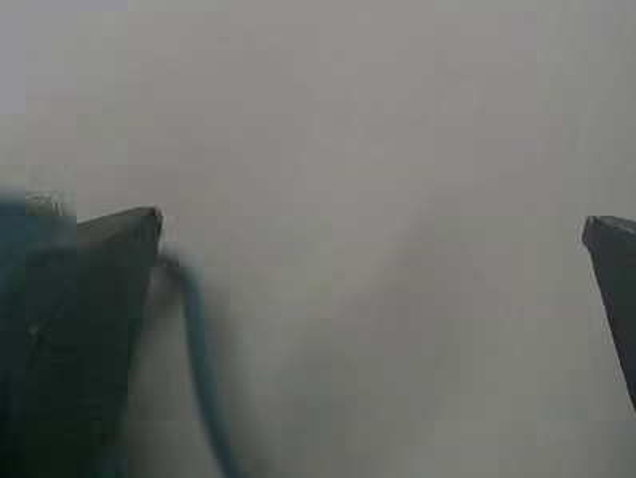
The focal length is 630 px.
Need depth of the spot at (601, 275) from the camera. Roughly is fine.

0.10 metres

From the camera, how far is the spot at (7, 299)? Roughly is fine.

0.06 metres

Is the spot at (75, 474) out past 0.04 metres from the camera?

yep

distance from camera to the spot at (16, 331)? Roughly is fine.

0.06 metres

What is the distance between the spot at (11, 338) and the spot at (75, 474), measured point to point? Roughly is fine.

0.02 metres

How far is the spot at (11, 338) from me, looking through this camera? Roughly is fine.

0.06 metres

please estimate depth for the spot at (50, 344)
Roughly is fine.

0.06 metres

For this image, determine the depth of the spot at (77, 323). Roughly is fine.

0.07 metres

